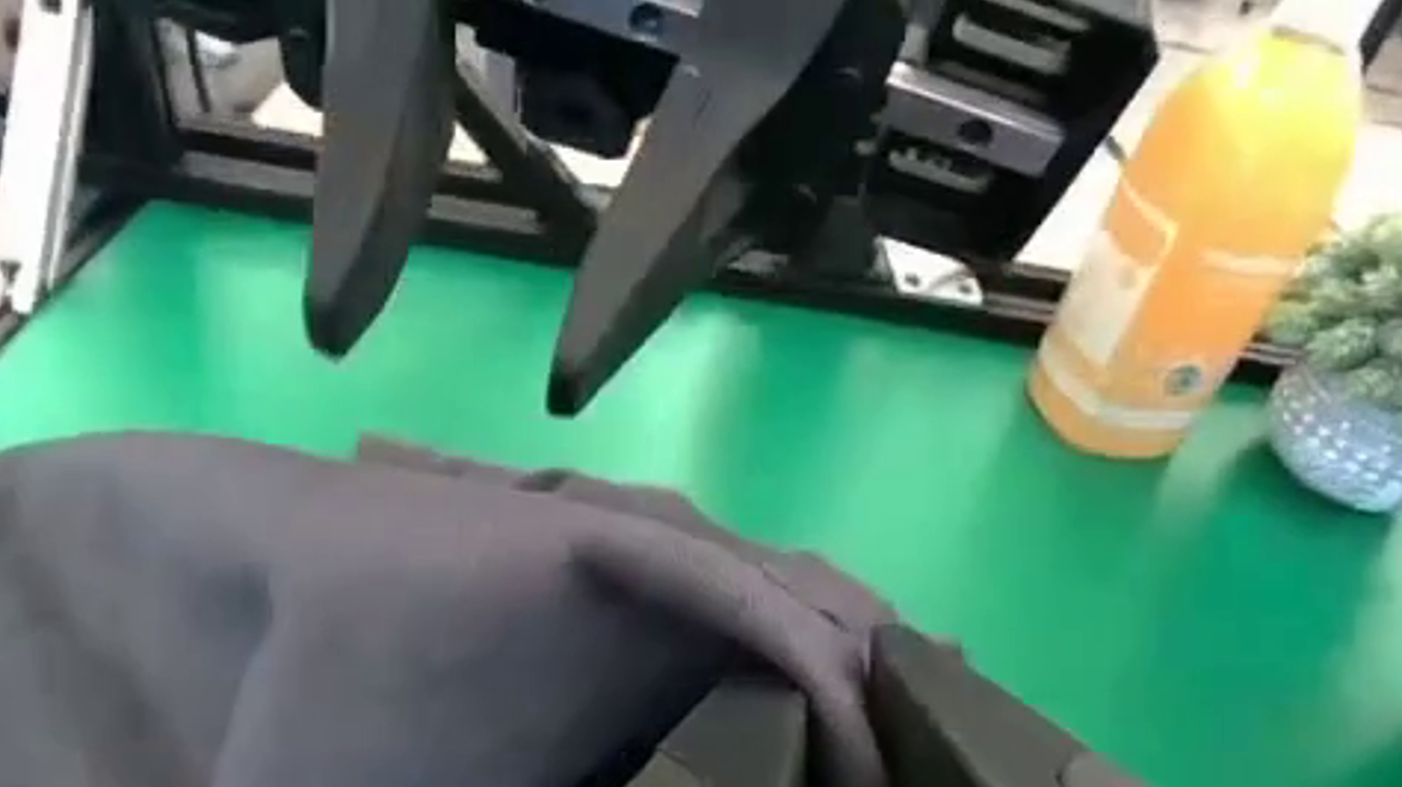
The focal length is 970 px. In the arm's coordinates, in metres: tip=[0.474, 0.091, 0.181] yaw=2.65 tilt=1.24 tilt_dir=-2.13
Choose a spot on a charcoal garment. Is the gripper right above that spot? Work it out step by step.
Charcoal garment: pixel (826, 622)
Where the gripper would land: (825, 691)
Error right in the image ≈ -0.004 m
Error up in the image ≈ -0.002 m
Image right, in the arm's axes = (cos(yaw), sin(yaw)) = (cos(2.65), sin(2.65)) = (-0.882, 0.472)
Image up, in the arm's axes = (-sin(yaw), cos(yaw)) = (-0.472, -0.882)
Move = error right * image right + error up * image up = -0.004 * (-0.882, 0.472) + (-0.002) * (-0.472, -0.882) = (0.004, 0.000) m
Goal = tip + move = (0.474, 0.091) + (0.004, 0.000) = (0.478, 0.091) m
Distance to move = sqrt(0.004^2 + 0.000^2) = 0.004 m
Lined up (within 0.02 m)? 0.004 < 0.02, so yes
